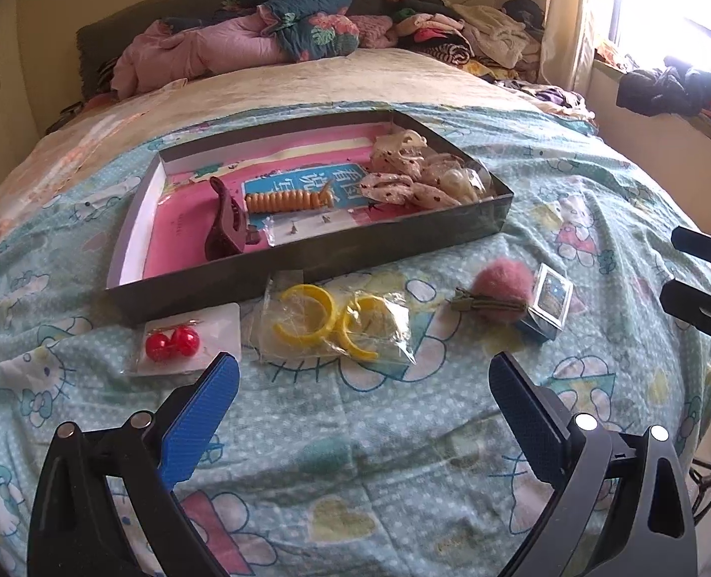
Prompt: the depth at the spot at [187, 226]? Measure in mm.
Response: 243 mm

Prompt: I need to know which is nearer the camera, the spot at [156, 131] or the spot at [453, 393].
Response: the spot at [453, 393]

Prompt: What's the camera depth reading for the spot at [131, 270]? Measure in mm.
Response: 185 mm

